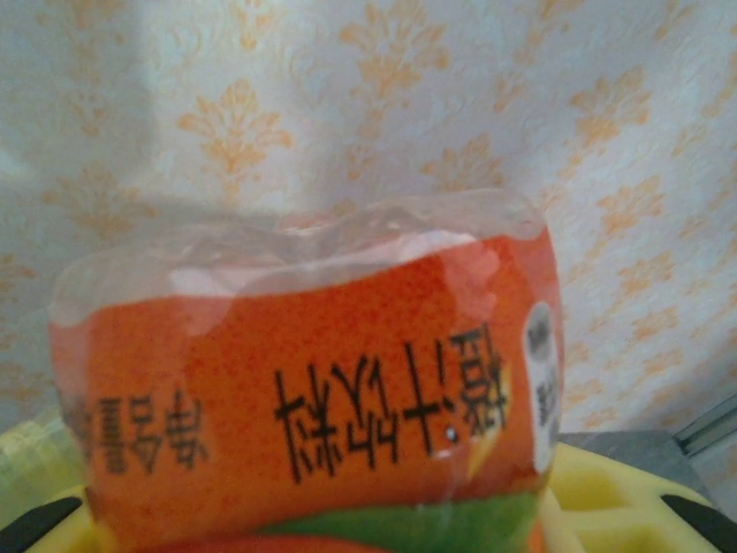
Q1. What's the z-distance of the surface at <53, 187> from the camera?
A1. ~9.8 in.

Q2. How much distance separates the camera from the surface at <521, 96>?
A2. ~10.2 in.

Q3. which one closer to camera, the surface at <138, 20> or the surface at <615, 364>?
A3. The surface at <138, 20>.

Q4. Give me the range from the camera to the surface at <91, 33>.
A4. ~8.0 in.

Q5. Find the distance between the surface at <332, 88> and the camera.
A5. ~9.4 in.

